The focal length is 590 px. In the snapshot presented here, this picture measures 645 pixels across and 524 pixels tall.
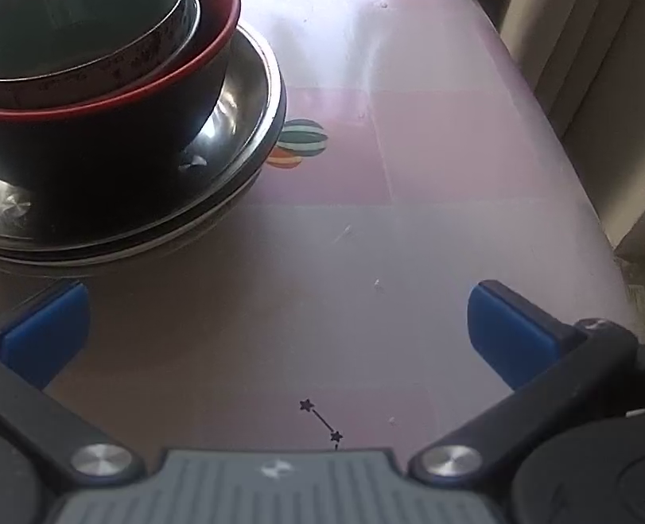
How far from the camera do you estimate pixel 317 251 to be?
1.124ft

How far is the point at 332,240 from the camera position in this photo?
0.35 metres

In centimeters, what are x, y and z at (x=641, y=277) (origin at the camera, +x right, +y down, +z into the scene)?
(55.0, 4.7, 93.8)

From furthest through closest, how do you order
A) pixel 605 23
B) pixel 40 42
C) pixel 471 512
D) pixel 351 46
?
1. pixel 605 23
2. pixel 351 46
3. pixel 40 42
4. pixel 471 512

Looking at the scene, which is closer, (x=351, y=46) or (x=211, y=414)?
(x=211, y=414)

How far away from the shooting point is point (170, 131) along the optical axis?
0.27m

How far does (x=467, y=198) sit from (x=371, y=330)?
118 mm

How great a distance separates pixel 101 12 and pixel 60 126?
0.10 meters

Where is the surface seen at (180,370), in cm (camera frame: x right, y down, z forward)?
(-6.9, 5.5, 29.0)

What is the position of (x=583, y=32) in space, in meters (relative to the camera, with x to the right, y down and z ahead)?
(0.373, -0.305, 0.742)

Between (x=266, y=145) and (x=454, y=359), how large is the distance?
0.490 feet

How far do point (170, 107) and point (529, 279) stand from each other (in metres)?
0.23

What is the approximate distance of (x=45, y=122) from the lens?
0.22 m

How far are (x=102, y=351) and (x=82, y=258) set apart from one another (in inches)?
2.31

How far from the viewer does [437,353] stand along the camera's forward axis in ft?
1.03

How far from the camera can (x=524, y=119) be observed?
0.43 m

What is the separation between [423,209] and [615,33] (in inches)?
24.43

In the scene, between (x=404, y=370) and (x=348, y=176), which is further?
(x=348, y=176)

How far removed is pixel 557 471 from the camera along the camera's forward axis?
0.195 ft

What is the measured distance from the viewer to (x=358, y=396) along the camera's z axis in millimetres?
296

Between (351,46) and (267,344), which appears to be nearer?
(267,344)

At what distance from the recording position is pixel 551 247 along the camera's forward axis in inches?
14.28

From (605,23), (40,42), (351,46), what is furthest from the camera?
(605,23)
